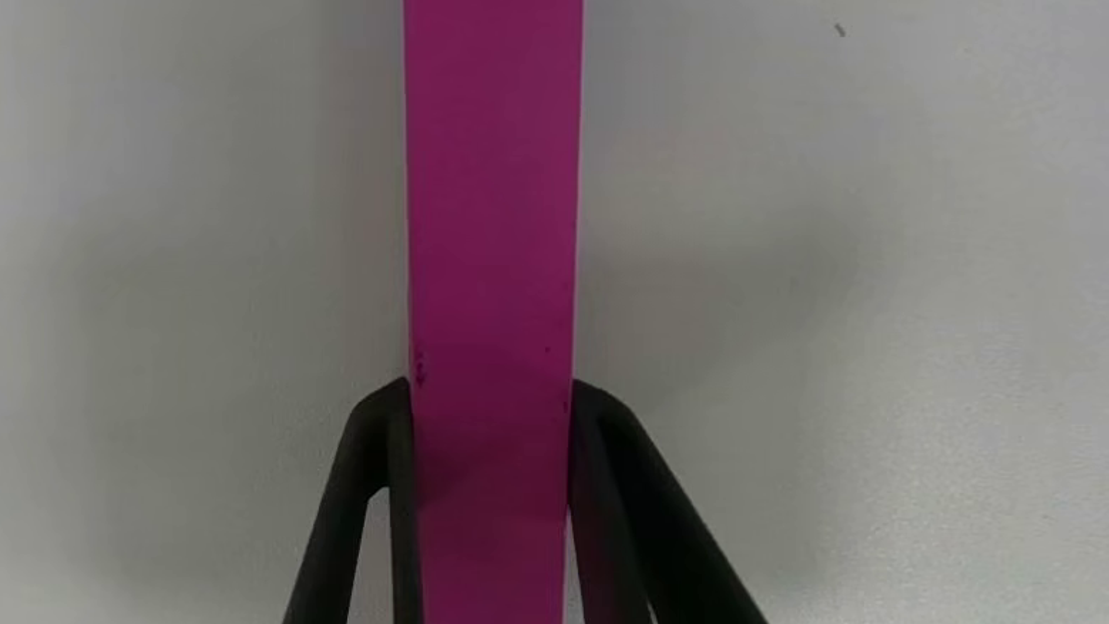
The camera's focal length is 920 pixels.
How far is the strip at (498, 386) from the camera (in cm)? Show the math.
Physical size ≈ 1.9 cm
Endpoints: (412, 386), (571, 386)
Size in pixels = 571 - 412 = 159 px
Distance from the camera = focal length * physical size / size in pixels = 920 * 1.9 / 159 = 11.0 cm
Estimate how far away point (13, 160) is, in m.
0.122
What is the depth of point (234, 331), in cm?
12.7
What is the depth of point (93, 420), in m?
0.132
